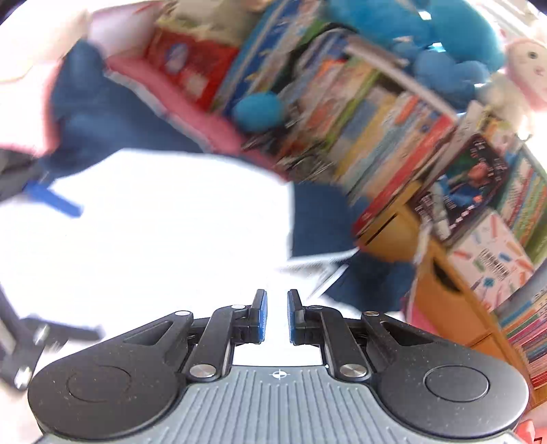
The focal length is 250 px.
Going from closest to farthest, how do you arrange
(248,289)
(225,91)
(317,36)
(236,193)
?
(248,289) < (236,193) < (317,36) < (225,91)

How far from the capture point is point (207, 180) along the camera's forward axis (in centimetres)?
22.7

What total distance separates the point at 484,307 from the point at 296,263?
279 millimetres

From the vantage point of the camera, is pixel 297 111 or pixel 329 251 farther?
pixel 297 111

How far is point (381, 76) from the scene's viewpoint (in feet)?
0.991

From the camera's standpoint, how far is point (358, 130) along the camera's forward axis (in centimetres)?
36.0

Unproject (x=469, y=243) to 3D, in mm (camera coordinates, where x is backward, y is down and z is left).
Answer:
(-266, 9, -247)

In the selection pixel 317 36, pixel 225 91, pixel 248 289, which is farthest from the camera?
pixel 225 91

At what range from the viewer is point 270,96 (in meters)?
0.352

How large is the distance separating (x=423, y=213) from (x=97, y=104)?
455mm

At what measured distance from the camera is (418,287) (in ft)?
1.028

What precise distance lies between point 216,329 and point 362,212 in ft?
1.087

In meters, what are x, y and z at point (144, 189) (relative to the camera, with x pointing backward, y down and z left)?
(-0.192, -0.039, 0.113)

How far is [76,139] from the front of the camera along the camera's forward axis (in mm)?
175

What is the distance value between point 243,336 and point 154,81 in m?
0.540

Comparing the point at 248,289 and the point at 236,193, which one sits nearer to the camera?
the point at 248,289

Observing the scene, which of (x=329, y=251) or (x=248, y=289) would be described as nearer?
(x=248, y=289)

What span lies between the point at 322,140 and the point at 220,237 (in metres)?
0.258

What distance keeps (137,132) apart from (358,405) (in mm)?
307

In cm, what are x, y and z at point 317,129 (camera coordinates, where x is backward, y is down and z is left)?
(-37.8, -16.8, -6.1)

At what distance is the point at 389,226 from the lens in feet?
1.066

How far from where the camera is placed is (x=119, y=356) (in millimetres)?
51

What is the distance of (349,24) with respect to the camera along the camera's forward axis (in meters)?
0.286
